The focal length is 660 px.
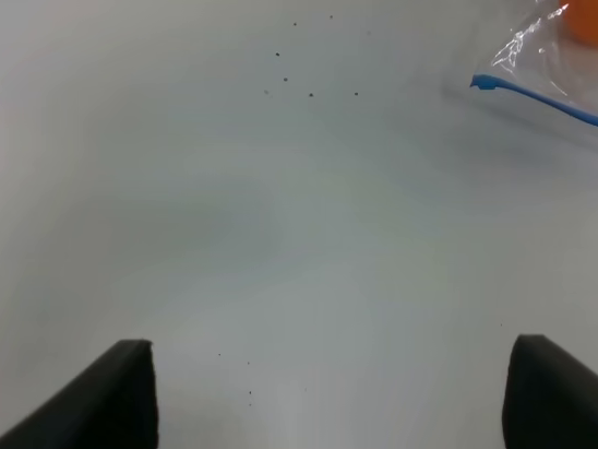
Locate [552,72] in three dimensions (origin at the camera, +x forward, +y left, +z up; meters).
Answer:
(0.509, -0.195, 0.117)

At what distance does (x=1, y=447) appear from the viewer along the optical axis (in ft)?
0.280

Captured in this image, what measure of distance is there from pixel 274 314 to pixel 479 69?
262 mm

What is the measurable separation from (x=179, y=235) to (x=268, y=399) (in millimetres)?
124

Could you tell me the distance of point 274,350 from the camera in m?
0.376

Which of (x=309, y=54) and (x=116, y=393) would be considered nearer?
(x=116, y=393)

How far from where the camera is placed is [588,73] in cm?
50.7

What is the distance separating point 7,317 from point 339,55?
11.77 inches

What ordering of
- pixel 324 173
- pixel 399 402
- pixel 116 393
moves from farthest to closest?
1. pixel 324 173
2. pixel 399 402
3. pixel 116 393

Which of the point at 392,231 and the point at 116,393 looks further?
the point at 392,231

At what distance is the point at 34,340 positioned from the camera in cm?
37.7

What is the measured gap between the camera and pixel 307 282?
1.323ft

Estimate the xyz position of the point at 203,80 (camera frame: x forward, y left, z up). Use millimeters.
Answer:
(497, 71, 107)

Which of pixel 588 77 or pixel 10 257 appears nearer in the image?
pixel 10 257

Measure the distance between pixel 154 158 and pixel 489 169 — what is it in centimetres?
23.3

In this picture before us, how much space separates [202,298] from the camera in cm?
39.5

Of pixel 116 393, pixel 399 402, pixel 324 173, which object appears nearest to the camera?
pixel 116 393

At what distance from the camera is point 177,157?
0.461 meters

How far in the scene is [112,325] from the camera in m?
0.384

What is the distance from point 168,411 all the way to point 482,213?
234 millimetres

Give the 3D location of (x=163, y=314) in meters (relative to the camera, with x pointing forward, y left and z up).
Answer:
(0.389, 0.079, -0.052)

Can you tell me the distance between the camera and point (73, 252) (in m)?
0.413

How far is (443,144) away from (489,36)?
118 mm
